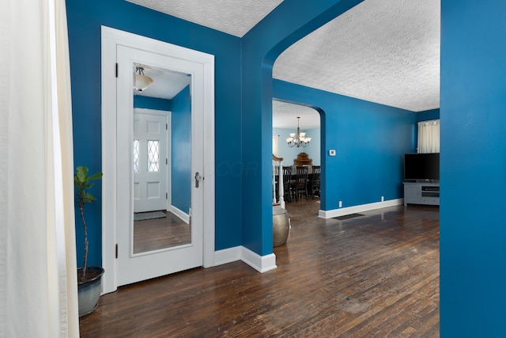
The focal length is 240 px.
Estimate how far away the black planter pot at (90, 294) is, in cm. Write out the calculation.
Endpoints: (87, 266), (88, 314)
Real span ~ 34.6 cm
Span in the image = sqrt((88 - 87)**2 + (314 - 266)**2) = 48 px
Depth = focal length * real span / span in the image = 240 * 34.6 / 48 = 173.0 cm
